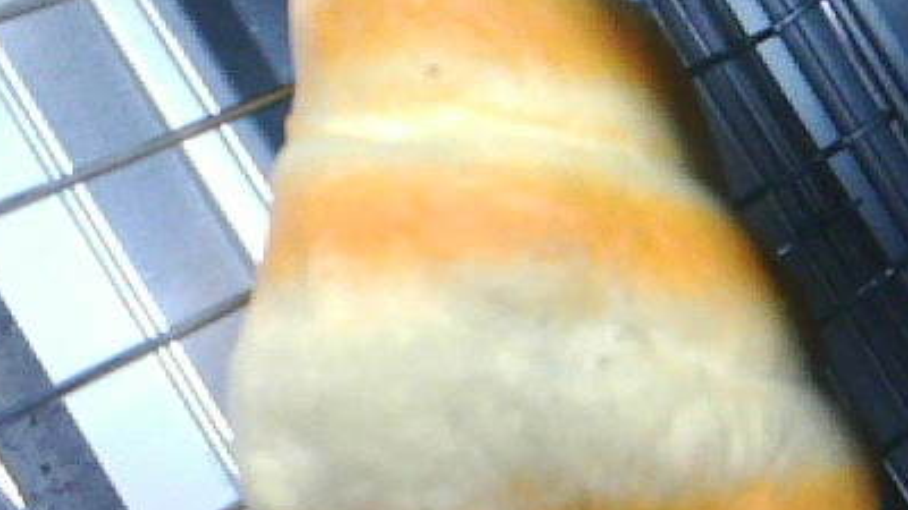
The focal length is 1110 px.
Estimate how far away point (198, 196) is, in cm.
18.7
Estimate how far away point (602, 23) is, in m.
0.134
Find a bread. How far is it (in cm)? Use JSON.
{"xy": [523, 372], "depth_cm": 11.4}
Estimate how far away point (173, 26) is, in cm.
19.2
